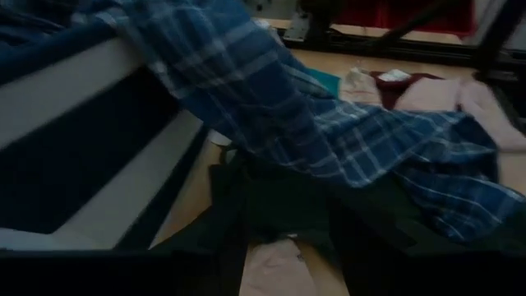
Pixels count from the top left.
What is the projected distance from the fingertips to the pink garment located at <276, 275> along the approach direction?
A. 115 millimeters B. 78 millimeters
A.
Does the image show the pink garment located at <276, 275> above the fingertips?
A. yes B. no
B.
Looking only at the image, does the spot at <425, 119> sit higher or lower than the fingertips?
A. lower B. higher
B.
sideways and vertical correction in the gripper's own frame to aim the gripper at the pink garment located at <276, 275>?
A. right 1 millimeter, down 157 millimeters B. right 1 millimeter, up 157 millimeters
A.
